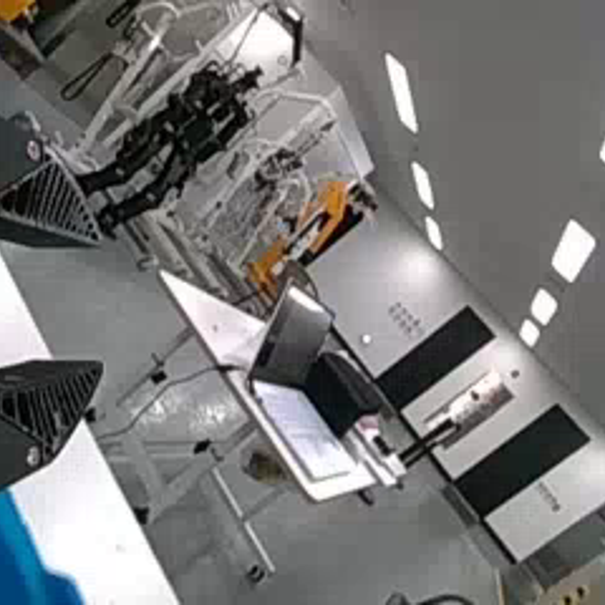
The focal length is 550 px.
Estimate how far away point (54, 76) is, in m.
5.05
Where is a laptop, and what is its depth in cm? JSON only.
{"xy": [301, 321], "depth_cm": 126.6}
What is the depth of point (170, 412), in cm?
253.5
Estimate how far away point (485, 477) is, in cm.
831.3
